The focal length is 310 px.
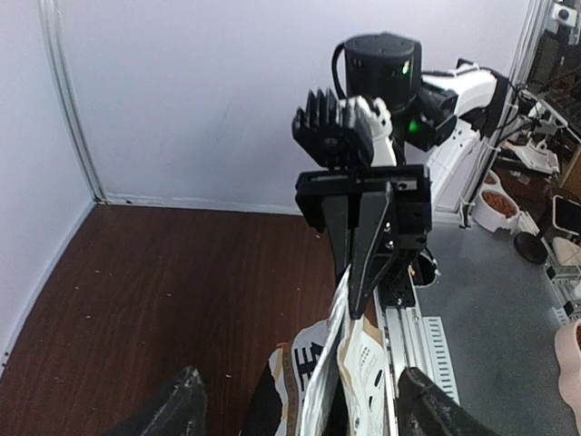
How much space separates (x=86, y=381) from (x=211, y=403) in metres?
0.225

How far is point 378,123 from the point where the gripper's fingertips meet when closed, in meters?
0.153

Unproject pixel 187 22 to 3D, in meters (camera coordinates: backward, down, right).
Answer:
(-0.475, -0.397, -0.215)

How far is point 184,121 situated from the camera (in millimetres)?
625

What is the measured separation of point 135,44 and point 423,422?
71.4cm

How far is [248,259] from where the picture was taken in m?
0.608

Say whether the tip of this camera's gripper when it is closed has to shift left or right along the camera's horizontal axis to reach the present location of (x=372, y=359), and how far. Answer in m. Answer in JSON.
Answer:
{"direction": "right", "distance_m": 0.066}

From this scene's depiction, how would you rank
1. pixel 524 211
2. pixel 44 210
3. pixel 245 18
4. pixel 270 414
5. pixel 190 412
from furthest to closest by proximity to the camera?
pixel 524 211
pixel 44 210
pixel 245 18
pixel 270 414
pixel 190 412

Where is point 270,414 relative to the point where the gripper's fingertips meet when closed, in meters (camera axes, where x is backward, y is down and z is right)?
(-0.179, 0.138, -0.030)

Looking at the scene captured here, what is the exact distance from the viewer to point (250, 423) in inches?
11.67

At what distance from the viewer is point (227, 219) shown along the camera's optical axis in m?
0.689

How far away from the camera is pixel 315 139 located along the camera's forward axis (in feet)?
0.525

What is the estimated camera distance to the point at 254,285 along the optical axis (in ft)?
1.843

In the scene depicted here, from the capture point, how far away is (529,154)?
3.258 feet

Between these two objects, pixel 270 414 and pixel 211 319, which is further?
pixel 211 319

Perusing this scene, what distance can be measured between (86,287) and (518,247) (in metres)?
1.021

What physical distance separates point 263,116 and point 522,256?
723 mm

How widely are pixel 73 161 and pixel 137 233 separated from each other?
280 millimetres

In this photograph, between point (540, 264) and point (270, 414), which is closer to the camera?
point (270, 414)

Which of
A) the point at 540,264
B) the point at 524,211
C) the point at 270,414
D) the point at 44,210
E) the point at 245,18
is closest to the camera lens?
the point at 270,414

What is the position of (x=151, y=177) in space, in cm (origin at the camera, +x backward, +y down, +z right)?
(-72.6, -13.0, -38.2)

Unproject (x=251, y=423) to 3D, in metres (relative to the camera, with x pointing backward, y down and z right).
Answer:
(-0.294, 0.221, -0.053)

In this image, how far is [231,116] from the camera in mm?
619

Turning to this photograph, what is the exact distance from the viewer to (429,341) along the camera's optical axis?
0.487m

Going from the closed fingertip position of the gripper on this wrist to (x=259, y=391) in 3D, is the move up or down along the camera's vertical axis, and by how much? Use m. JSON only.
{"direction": "down", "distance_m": 0.131}

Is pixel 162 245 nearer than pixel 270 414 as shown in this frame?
No

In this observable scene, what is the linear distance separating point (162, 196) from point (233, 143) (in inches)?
10.55
